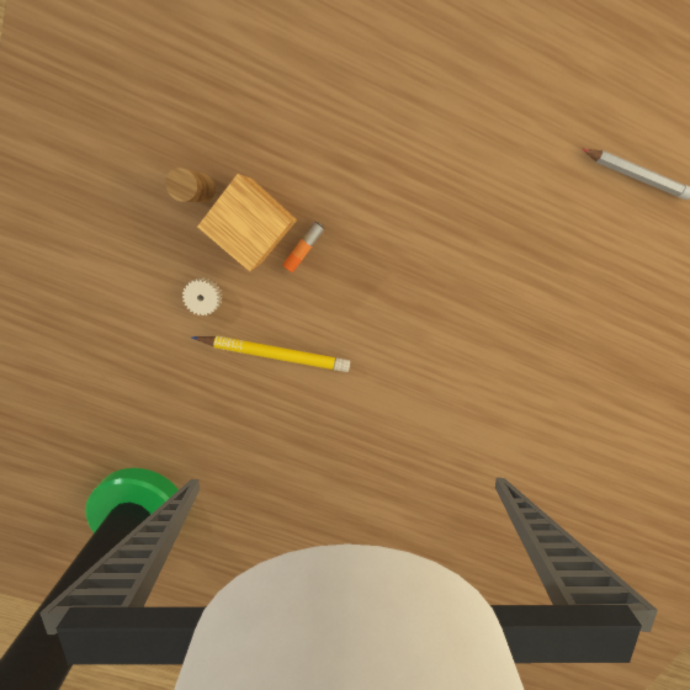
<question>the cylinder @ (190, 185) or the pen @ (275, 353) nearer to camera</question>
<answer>cylinder</answer>
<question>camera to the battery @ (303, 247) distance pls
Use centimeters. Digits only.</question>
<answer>32.9</answer>
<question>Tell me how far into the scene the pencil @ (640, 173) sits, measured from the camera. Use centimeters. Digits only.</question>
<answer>31.6</answer>
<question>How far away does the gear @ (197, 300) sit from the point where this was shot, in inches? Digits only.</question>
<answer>13.4</answer>
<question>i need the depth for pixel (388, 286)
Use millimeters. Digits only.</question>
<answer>351</answer>
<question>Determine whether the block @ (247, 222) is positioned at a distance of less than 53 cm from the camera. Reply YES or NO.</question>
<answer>YES</answer>
